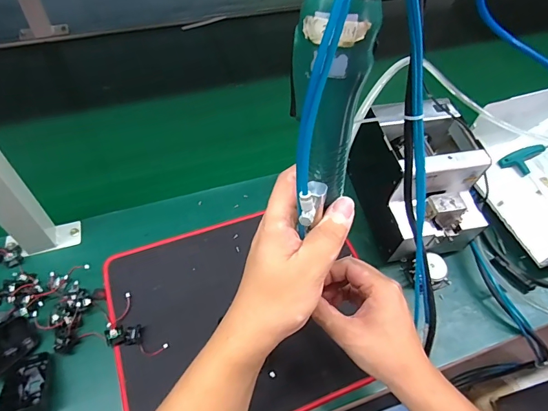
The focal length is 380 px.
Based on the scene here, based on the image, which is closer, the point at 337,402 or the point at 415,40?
the point at 415,40

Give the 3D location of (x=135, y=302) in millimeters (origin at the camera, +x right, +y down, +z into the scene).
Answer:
(-180, 125, 490)

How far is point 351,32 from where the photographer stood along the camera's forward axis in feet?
0.662

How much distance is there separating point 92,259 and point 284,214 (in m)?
0.356

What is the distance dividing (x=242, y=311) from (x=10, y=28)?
0.872m

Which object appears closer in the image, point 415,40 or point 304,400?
point 415,40

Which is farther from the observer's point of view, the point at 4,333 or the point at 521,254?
the point at 521,254

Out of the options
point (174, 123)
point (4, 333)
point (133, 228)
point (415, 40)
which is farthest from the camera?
point (174, 123)

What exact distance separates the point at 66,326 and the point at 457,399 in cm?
43.4

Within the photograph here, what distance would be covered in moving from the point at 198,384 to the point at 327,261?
129 millimetres

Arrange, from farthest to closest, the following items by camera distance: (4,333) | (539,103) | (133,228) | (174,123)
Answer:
(174,123) → (539,103) → (133,228) → (4,333)

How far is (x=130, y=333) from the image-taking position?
0.465 metres

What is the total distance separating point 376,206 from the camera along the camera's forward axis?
55.4 centimetres

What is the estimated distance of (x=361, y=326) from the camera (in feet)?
1.219

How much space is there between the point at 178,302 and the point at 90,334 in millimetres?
110

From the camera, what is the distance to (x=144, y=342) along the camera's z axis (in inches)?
18.24

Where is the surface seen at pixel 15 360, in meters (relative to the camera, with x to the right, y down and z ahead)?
(-0.310, 0.185, 0.451)

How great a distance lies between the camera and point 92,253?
1.731 feet

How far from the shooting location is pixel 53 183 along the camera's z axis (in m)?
0.616

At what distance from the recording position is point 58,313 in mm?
467

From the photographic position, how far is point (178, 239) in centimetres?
55.1

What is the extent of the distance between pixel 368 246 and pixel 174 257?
0.924ft

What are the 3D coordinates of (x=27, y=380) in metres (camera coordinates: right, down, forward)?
(-0.284, 0.200, 0.435)
